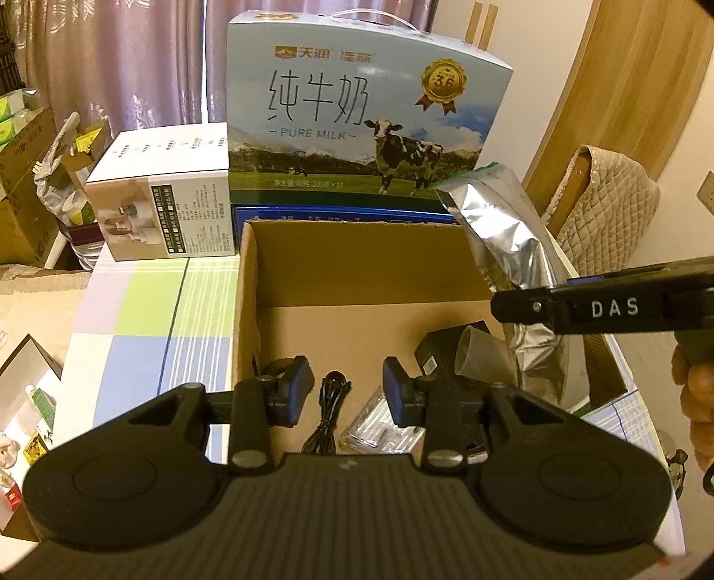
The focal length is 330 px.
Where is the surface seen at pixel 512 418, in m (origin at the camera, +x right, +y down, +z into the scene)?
(0.041, 0.034, 0.071)

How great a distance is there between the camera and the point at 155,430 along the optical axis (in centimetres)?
6.3

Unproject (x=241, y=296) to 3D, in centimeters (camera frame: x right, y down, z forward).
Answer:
(-7.6, 1.0, 23.1)

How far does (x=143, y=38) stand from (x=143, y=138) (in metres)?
1.05

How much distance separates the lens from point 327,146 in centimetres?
31.3

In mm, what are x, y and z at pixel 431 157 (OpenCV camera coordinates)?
(90, -135, 334)

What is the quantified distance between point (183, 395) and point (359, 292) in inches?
12.01

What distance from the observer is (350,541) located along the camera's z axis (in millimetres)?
40

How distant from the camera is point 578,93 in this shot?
1.469 feet

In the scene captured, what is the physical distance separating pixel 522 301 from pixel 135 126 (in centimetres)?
156.3

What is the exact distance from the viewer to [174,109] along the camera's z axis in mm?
1122

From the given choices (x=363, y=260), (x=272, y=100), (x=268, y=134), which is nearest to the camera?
(x=272, y=100)

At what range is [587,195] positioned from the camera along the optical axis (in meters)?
0.56

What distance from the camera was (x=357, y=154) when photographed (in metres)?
0.32

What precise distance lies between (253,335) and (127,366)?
172 mm

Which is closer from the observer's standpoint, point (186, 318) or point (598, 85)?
point (186, 318)

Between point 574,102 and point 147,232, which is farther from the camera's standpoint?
point 574,102

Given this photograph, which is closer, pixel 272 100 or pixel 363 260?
pixel 272 100

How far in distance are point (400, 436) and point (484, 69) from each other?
0.35m

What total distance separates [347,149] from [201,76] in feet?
3.72

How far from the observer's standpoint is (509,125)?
64.6cm

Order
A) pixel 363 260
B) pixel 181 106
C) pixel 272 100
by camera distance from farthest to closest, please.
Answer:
1. pixel 181 106
2. pixel 363 260
3. pixel 272 100

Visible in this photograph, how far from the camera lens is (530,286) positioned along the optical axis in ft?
0.56
